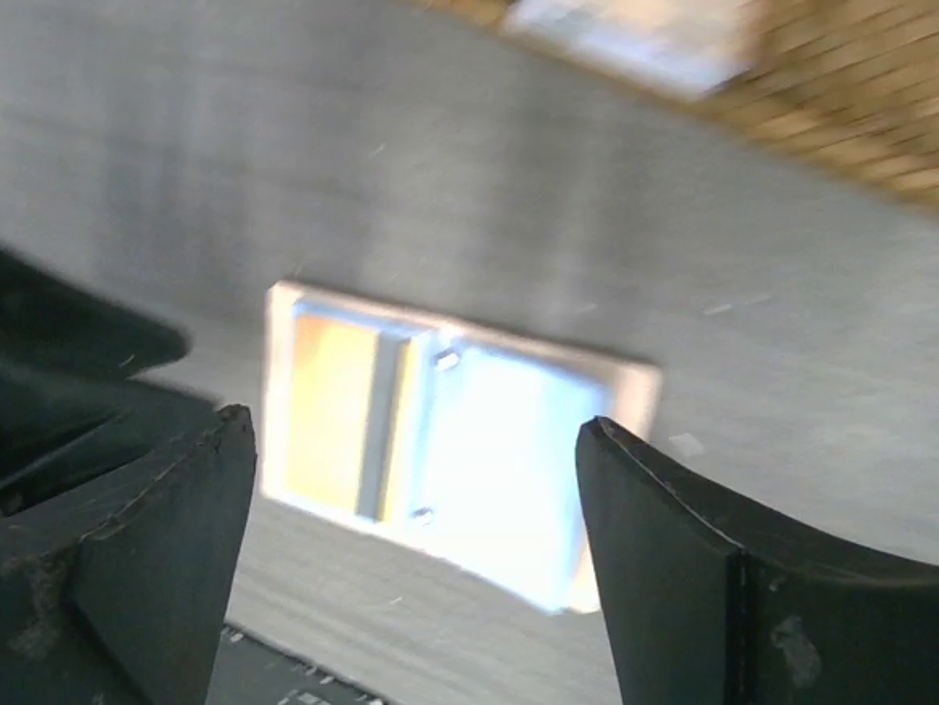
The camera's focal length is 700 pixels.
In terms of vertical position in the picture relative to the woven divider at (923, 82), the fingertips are further down.
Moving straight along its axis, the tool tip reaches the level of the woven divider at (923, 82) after 4.1 in.
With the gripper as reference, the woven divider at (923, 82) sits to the right.
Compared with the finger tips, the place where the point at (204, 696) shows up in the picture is lower.
